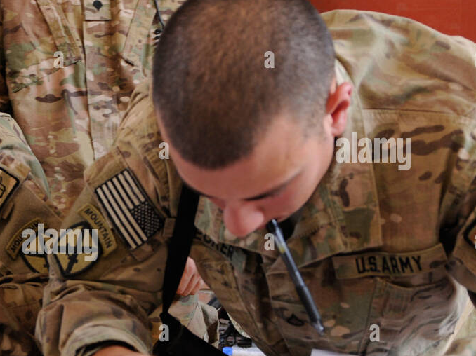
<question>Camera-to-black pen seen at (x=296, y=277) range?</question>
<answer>4.1 feet</answer>
